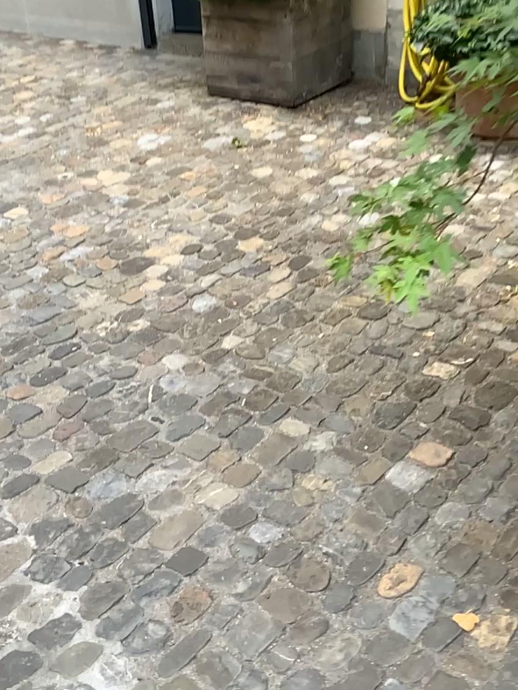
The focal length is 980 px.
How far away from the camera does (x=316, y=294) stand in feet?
10.5

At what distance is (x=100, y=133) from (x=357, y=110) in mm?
1287

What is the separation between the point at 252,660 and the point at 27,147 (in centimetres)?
335

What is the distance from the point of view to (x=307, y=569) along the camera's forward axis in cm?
212

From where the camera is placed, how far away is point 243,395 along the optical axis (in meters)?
2.70

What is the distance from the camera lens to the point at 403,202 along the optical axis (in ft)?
4.04

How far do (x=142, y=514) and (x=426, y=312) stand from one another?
120cm

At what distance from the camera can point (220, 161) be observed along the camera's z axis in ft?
14.3

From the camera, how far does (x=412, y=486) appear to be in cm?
234

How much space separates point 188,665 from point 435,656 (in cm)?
47

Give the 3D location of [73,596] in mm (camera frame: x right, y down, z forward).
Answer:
(-393, 533, 2073)

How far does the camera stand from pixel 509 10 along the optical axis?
1259mm

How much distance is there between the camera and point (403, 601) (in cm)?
202

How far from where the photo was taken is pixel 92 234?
12.2ft

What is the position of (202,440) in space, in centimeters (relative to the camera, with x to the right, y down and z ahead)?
(-15, 25, 253)

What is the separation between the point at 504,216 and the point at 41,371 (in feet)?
6.08

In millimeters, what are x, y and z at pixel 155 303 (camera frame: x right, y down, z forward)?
(-341, -138, 3212)
